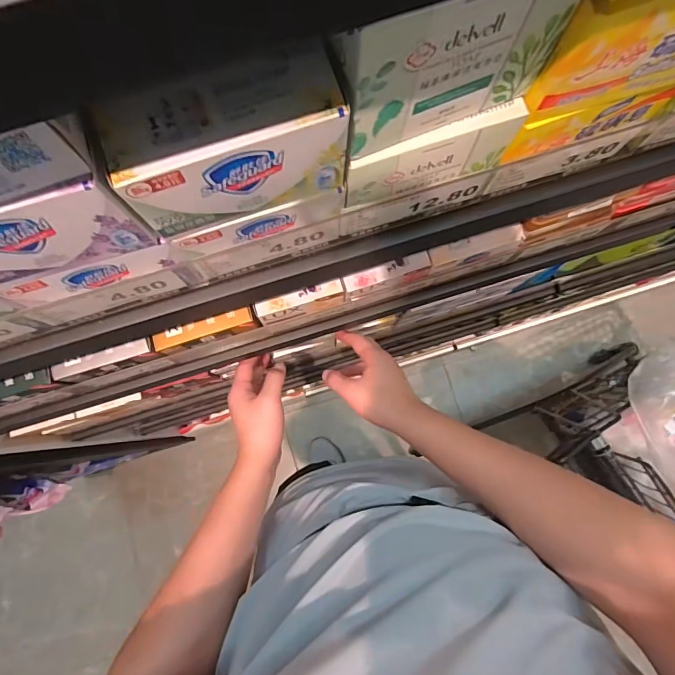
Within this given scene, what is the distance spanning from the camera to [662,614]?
298 millimetres

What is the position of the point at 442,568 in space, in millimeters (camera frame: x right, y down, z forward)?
(80, 177, 324)

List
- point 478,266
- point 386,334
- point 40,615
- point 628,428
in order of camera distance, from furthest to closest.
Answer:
point 40,615 > point 628,428 > point 386,334 > point 478,266

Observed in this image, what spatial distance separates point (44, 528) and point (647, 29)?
1865mm

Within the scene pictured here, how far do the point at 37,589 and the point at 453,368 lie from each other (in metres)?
1.67

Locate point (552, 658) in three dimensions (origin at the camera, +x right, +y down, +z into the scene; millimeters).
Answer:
(140, 211, 277)

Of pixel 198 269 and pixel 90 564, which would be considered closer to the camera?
pixel 198 269

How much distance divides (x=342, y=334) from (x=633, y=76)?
0.38 m

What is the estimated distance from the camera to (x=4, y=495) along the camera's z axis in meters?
0.69

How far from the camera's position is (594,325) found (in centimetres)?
165.0

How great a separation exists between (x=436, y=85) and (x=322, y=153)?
5.4cm

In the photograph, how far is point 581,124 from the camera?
0.25 metres

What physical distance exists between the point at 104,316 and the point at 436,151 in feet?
0.74

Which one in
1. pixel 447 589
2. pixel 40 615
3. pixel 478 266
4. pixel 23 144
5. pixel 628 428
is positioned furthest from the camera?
pixel 40 615

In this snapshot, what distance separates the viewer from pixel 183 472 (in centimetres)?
157.9

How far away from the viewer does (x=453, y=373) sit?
1.58 metres

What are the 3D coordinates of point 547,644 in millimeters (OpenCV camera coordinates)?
(141, 207, 285)

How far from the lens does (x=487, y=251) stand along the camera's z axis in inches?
17.68

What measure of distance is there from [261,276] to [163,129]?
0.13 metres

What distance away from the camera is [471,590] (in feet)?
1.01

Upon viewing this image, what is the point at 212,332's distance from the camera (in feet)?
1.37

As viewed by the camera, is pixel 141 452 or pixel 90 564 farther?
pixel 90 564
